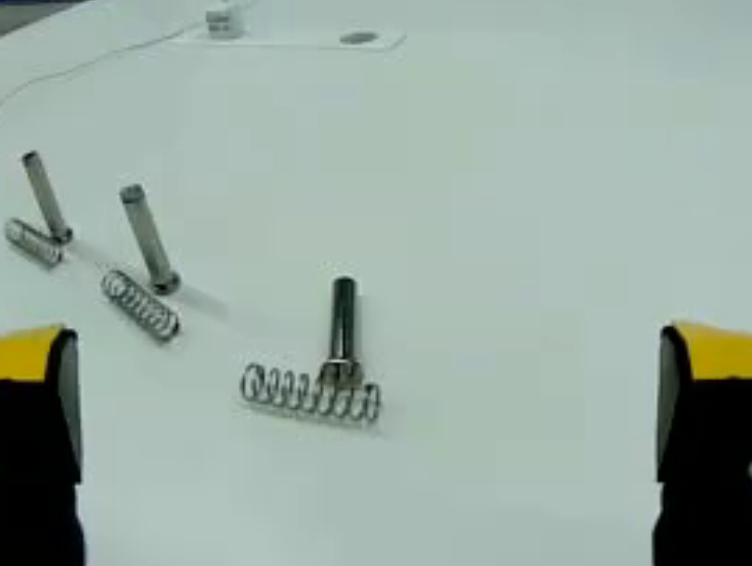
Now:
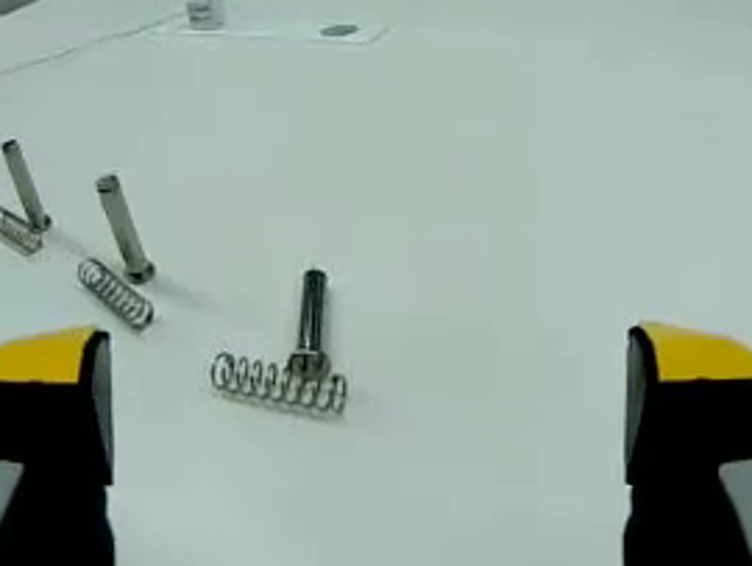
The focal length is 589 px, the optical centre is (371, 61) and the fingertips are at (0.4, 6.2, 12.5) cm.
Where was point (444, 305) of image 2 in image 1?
[473, 309]
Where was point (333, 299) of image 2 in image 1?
[363, 307]
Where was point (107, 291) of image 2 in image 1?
[132, 303]
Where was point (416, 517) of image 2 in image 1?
[450, 525]
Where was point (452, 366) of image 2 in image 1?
[483, 371]
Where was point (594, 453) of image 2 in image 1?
[623, 451]
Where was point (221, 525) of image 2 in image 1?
[252, 539]
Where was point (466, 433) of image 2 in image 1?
[498, 438]
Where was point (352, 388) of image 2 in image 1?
[385, 397]
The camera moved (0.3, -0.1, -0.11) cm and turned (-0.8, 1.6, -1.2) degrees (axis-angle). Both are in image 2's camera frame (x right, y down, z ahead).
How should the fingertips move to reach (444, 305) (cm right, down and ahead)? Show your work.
Same point in image 1: (473, 309)
Lens distortion: too large to triangulate
Estimated depth ≈ 24.2 cm
Right of the camera ≈ 3.2 cm
Down from the camera ≈ 10.7 cm
From the fingertips = (right, down, depth) − fingertips = (3.2, 10.7, 24.2) − (0.4, 6.2, 12.5) = (2.8, 4.5, 11.7) cm
Would closing now pinch that exact spot? no
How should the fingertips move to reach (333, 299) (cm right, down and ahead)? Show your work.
Same point in image 1: (363, 307)
Lens distortion: too large to triangulate
Estimated depth ≈ 25.1 cm
Right of the camera ≈ -1.8 cm
Down from the camera ≈ 10.8 cm
From the fingertips = (right, down, depth) − fingertips = (-1.8, 10.8, 25.1) − (0.4, 6.2, 12.5) = (-2.2, 4.6, 12.6) cm
Would closing now pinch that exact spot? no
